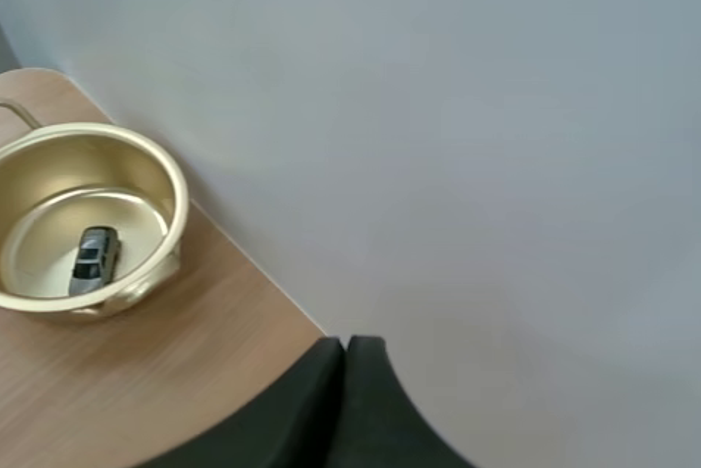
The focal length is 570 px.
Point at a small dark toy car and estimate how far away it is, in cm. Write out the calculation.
Position in the image: (91, 259)
Edges: (75, 258), (113, 267)
Size in pixels = sqrt((113 - 75)**2 + (267 - 258)**2) = 39 px
Physical size ~ 2.6 cm
Distance from the camera = focal length * physical size / size in pixels = 570 * 2.6 / 39 = 38.0 cm
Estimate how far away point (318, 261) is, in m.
0.385
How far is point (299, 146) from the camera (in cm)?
31.6
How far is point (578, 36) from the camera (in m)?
0.154
